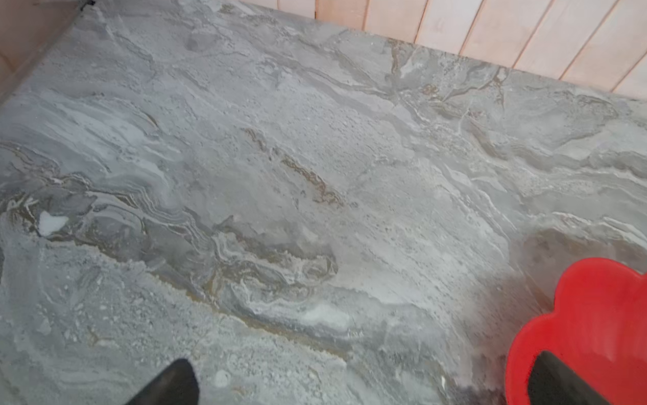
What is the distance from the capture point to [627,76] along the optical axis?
0.412m

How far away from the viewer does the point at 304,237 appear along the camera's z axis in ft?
0.989

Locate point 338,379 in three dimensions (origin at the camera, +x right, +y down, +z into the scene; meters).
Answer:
(0.013, 0.118, 0.256)

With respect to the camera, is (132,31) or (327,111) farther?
(132,31)

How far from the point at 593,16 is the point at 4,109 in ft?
2.050

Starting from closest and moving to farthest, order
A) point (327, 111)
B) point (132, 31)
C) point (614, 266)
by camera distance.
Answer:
1. point (614, 266)
2. point (327, 111)
3. point (132, 31)

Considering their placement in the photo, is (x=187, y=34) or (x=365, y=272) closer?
(x=365, y=272)

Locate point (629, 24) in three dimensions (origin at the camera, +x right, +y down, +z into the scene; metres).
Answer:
(0.370, -0.200, 0.361)

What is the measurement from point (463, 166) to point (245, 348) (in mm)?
250

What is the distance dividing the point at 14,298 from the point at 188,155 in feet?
0.495

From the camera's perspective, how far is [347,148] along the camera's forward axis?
0.343 m

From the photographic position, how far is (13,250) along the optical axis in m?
0.290

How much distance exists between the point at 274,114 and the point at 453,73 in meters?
0.222

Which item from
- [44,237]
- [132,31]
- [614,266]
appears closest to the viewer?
[614,266]

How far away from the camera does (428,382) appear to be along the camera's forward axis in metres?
0.255

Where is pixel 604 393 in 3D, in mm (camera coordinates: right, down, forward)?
(219, 138, 252)

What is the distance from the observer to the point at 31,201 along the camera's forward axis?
1.008 feet

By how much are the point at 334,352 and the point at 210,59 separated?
0.310m

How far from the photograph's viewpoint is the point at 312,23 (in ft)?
1.388

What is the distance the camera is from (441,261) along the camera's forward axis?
11.63 inches

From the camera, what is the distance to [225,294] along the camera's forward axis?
279 mm

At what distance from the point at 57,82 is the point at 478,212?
42.6 cm

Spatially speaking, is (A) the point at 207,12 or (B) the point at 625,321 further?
(A) the point at 207,12
